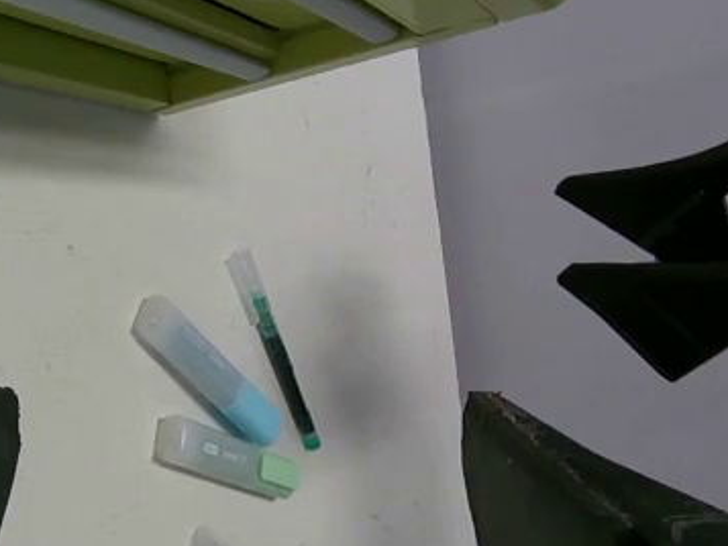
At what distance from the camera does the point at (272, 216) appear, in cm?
50.5 cm
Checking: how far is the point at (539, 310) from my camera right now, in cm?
81.9 cm
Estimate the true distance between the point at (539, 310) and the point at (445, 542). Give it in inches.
9.7 in
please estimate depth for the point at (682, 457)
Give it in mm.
777 mm
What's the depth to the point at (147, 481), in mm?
364 mm
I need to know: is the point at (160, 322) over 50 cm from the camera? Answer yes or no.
no
